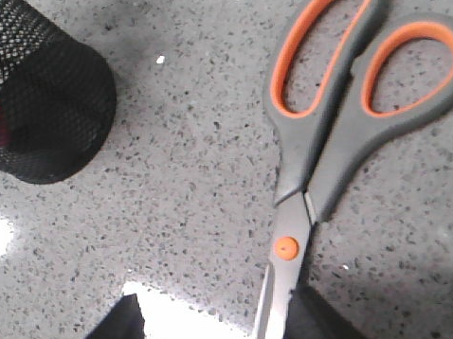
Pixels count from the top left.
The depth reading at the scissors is 0.19 m.
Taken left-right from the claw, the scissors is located 0.05 m right.
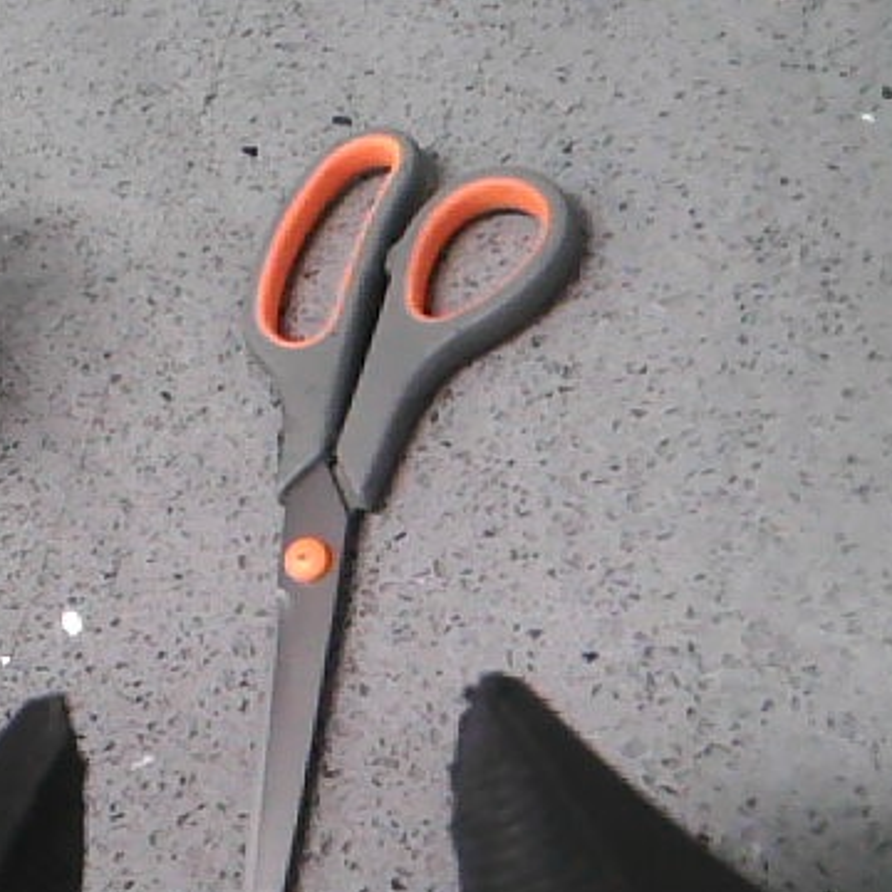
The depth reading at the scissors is 0.28 m.
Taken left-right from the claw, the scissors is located 0.02 m right.
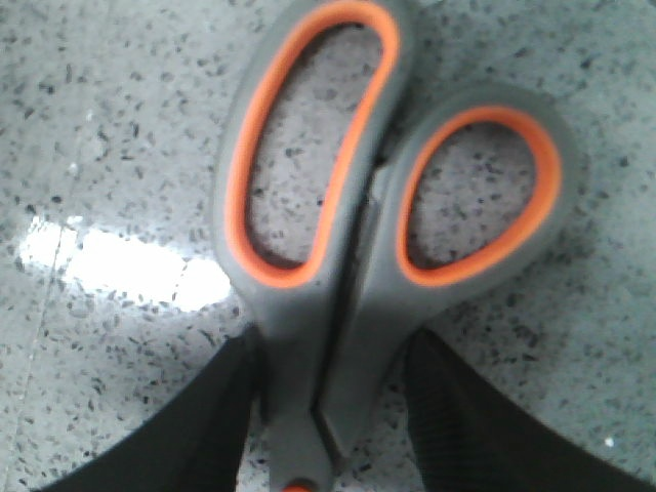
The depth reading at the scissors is 0.12 m.
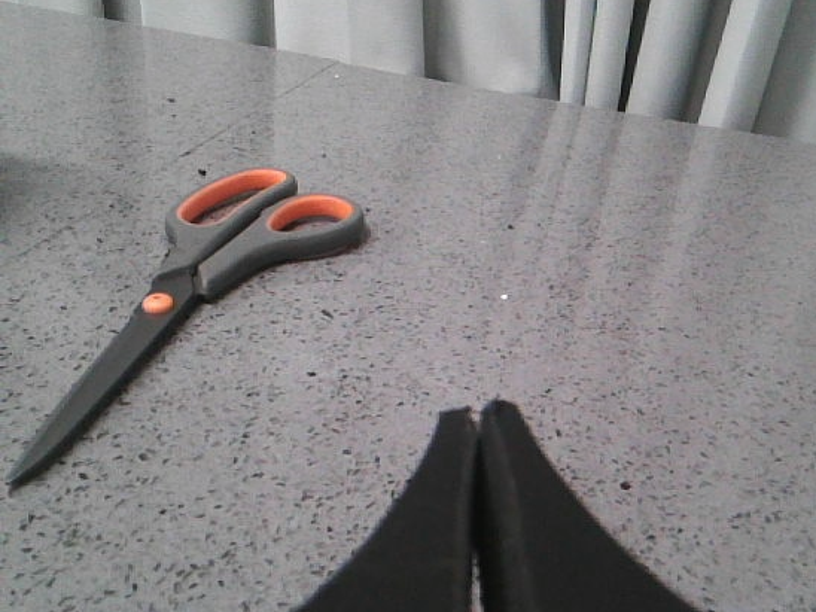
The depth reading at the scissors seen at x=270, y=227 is 0.31 m.
